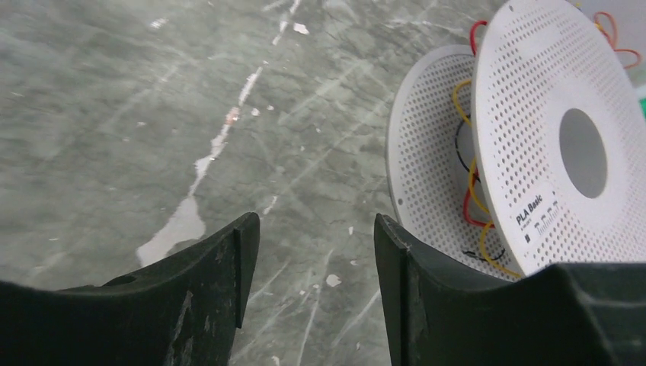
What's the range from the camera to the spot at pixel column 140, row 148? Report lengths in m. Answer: 0.142m
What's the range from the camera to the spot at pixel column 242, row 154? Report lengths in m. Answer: 0.163m
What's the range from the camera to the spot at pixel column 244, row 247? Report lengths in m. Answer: 0.124m
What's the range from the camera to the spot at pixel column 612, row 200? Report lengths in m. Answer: 0.199m
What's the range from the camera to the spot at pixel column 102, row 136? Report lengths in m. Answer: 0.136m
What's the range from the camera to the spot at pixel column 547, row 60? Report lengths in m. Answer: 0.187m
